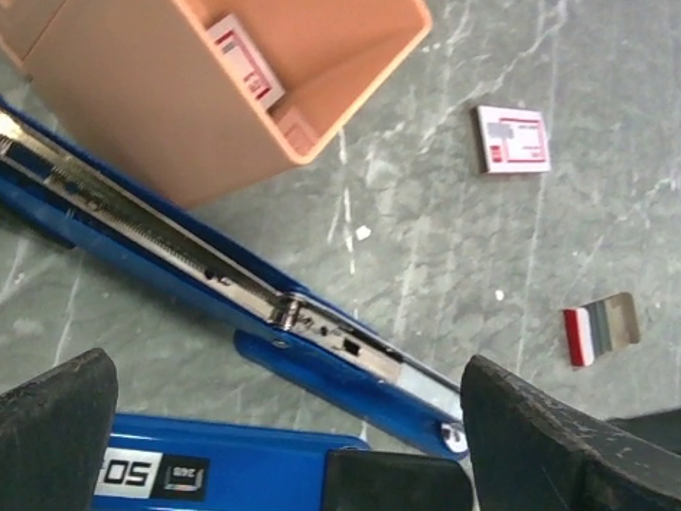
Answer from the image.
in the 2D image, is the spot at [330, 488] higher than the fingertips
no
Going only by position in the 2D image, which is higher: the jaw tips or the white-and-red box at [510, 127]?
the white-and-red box at [510, 127]
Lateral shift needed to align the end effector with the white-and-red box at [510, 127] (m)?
0.122m to the right
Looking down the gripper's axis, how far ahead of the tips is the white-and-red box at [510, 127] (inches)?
roughly 9.0in
